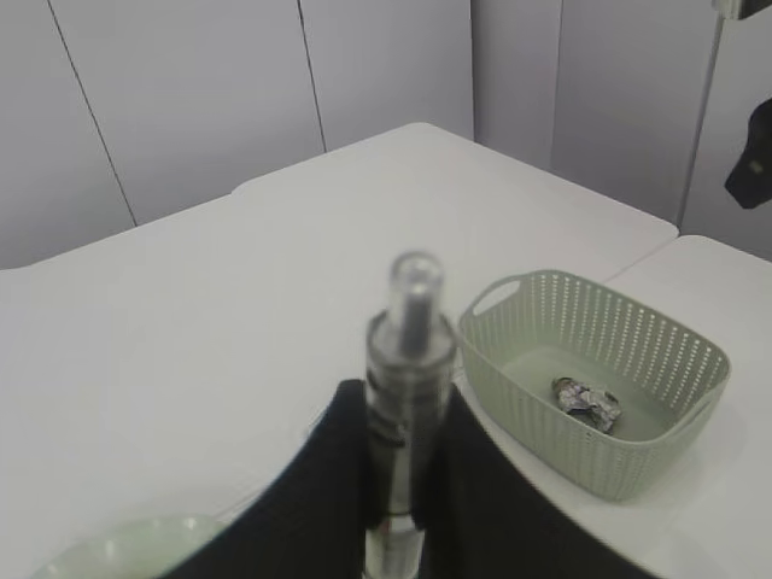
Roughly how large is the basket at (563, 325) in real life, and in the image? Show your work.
Real size ≈ 26.0 cm
Opposite edges: (469, 308), (691, 441)
Size in pixels = √((691 − 469)² + (441 − 308)²) = 259 px
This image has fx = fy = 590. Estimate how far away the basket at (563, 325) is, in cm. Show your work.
Distance = focal length × real size / size in pixels = 590 × 26.0 / 259 = 59.2 cm
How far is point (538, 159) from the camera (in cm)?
127.5
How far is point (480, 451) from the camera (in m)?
0.09
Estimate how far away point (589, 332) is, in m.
0.60
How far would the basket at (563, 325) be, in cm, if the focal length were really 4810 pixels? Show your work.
Distance = focal length × real size / size in pixels = 4810 × 26.0 / 259 = 482.9 cm
